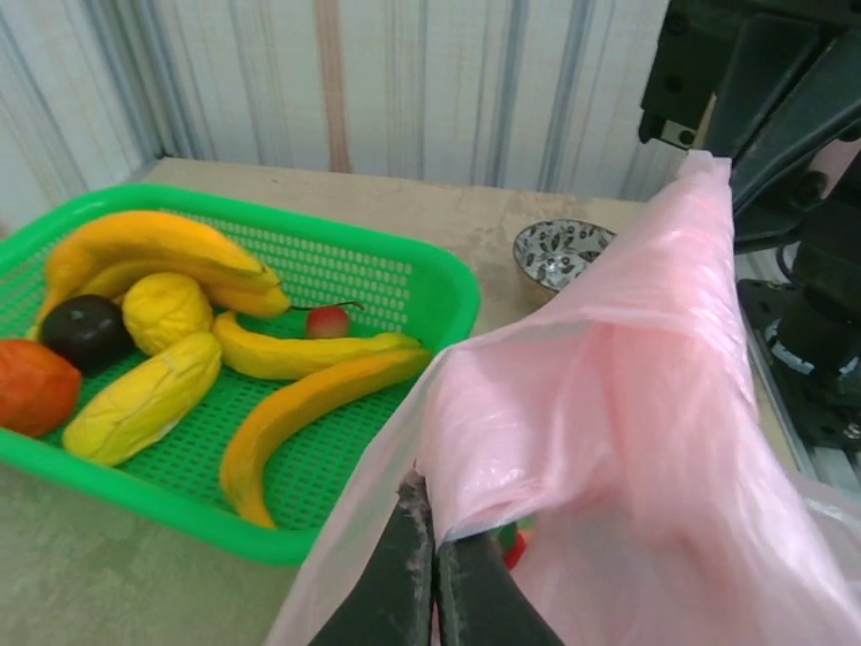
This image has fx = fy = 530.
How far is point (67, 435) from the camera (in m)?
0.354
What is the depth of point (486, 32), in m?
0.615
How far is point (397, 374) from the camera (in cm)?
41.4
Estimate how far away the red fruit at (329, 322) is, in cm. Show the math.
True size ~ 3.7 cm
Opposite edges: (307, 322), (350, 322)
Apparent size = 350 - 307 = 43 px
Distance from the camera = focal length * true size / apparent size = 530 * 3.7 / 43 = 45.6 cm
